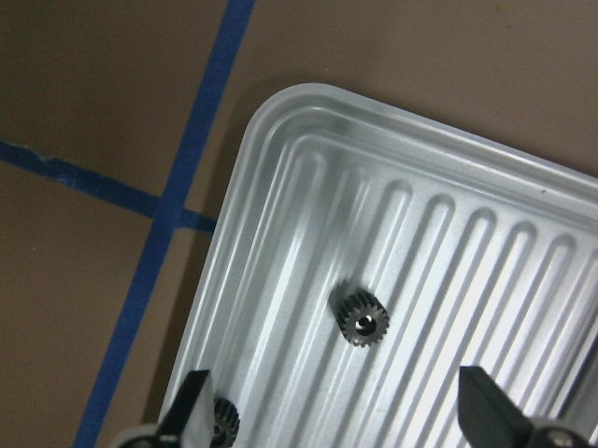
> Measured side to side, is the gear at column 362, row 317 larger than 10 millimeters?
Yes.
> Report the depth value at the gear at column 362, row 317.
Around 7.6 inches.
